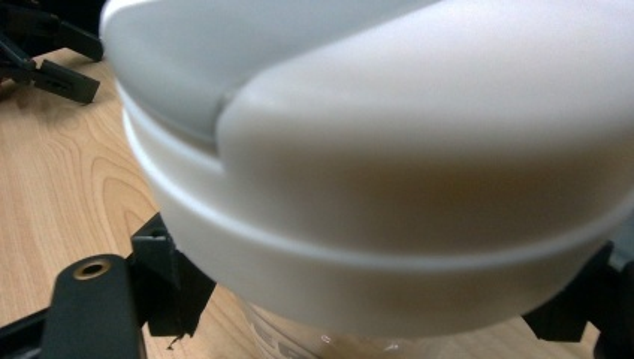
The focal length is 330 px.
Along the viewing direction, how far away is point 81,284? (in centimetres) 6.1 cm
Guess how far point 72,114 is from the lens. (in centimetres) 27.7 cm
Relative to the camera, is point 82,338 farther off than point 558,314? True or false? False
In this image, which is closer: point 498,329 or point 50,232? Point 498,329
